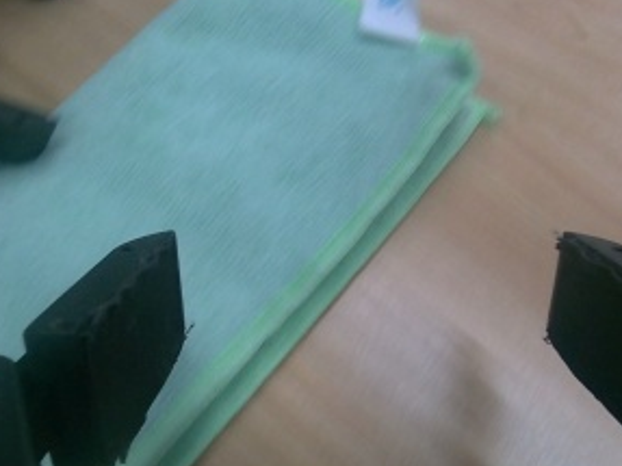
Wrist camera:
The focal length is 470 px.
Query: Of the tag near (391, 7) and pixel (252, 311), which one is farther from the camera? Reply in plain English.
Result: The farther one is the tag near (391, 7).
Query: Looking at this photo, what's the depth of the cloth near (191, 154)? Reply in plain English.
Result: Around 16.8 cm.
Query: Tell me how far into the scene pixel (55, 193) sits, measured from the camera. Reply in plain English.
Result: Approximately 16.4 cm.
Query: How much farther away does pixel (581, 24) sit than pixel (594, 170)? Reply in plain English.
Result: About 3.0 cm.
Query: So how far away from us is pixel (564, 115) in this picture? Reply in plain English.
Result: That's 16.6 cm.
